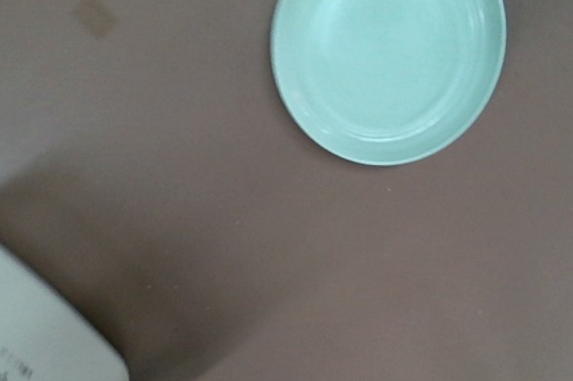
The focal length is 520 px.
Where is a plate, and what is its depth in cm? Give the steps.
Location: (389, 18)
Opposite edges: (271, 44), (505, 44)
Apparent span = 505 - 271 = 234 px
Real span: about 20.2 cm
Depth = focal length * real span / apparent span = 520 * 20.2 / 234 = 44.9 cm
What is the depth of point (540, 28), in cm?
46.4
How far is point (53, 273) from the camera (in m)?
0.514
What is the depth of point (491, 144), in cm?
50.3
